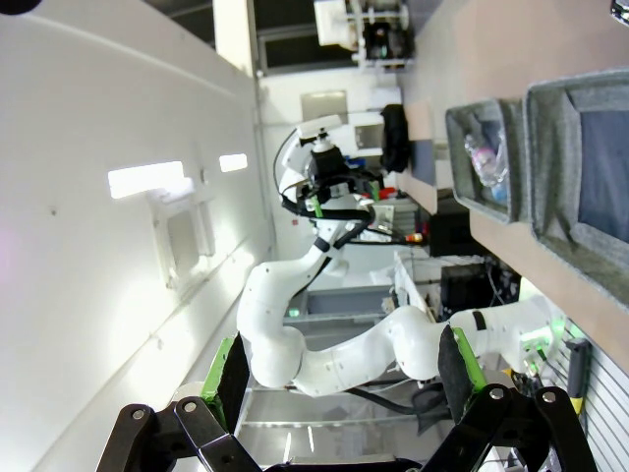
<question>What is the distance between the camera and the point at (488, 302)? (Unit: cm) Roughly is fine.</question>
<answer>273</answer>
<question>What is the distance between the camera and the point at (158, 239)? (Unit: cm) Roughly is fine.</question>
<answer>250</answer>
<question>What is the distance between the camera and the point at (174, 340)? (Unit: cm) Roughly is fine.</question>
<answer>254</answer>
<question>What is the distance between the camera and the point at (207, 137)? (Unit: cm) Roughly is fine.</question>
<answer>344</answer>
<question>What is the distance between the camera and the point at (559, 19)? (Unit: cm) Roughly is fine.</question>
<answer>35</answer>
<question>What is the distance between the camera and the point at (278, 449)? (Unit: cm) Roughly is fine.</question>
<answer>315</answer>
